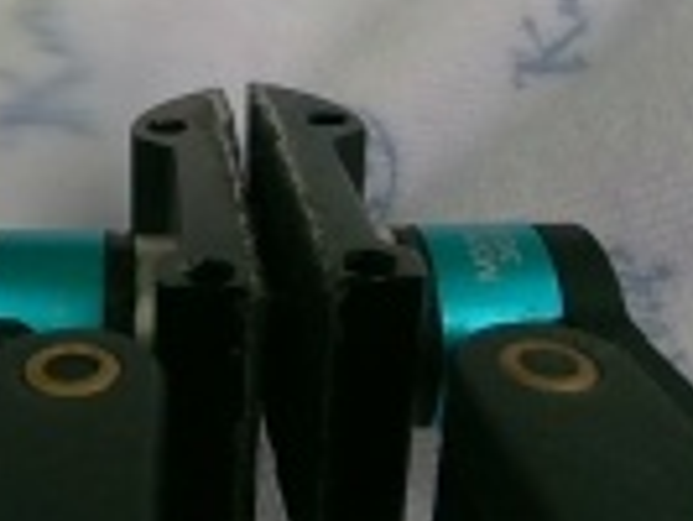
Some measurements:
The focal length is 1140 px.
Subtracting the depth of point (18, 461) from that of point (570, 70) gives seven centimetres.
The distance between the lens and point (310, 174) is nine centimetres.
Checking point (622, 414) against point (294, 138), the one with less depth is point (622, 414).
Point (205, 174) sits nine centimetres from the camera.
